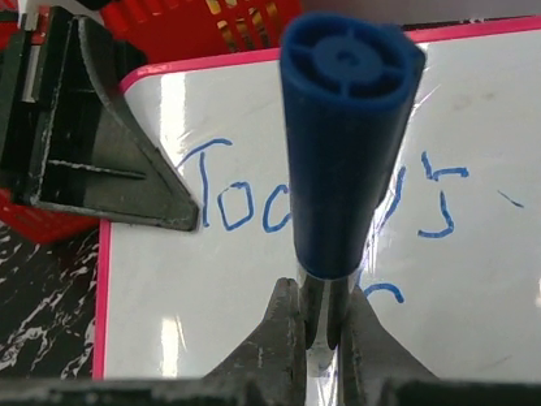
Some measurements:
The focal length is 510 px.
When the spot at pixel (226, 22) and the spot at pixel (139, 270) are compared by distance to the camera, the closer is the spot at pixel (139, 270).
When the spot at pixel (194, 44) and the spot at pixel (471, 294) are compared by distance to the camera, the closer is the spot at pixel (471, 294).
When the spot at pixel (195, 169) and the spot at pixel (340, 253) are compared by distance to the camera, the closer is the spot at pixel (340, 253).
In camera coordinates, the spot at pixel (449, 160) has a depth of 0.22m.
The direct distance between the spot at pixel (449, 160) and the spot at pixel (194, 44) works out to 0.31m.
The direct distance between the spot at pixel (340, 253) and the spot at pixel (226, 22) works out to 0.42m.
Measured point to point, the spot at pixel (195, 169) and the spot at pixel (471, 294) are 0.14m apart.
